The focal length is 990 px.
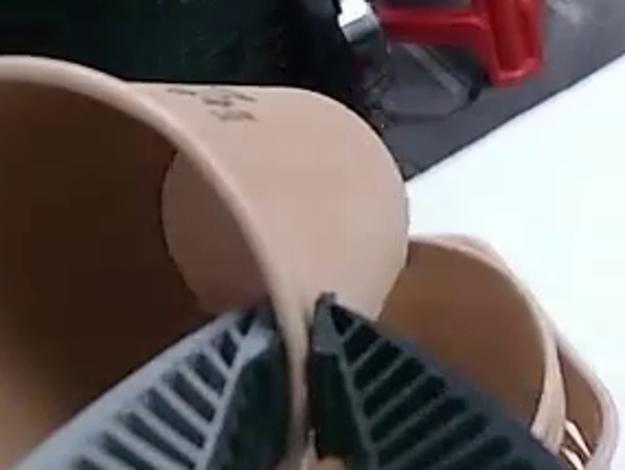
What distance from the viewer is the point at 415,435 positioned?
0.352ft

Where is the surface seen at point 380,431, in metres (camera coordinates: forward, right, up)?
(0.110, 0.007, -0.021)

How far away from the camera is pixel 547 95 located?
1.49 meters

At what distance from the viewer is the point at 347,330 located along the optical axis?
0.421 feet

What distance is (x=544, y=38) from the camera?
156.9cm

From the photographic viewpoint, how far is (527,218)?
44.6 centimetres

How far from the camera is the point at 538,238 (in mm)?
437

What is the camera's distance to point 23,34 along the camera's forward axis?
575 millimetres

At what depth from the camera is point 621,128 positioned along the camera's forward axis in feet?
1.52

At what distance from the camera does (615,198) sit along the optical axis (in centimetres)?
44.0

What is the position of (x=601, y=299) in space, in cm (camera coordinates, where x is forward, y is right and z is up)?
(41.1, 12.0, -2.7)

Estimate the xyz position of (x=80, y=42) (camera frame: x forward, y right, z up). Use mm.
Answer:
(608, -144, 118)
